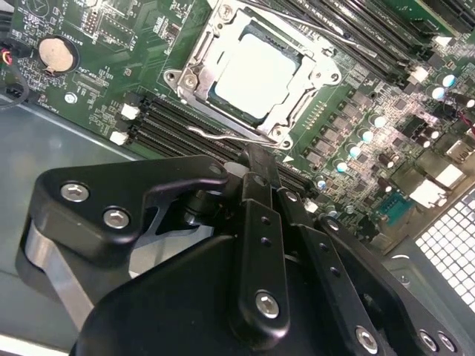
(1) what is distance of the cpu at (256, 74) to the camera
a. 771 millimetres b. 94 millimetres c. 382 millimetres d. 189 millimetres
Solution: d.
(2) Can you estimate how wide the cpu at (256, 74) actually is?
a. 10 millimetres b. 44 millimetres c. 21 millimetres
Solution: b.
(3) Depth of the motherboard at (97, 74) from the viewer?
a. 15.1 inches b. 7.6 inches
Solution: b.
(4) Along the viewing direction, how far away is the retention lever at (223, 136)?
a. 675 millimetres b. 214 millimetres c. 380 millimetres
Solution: b.
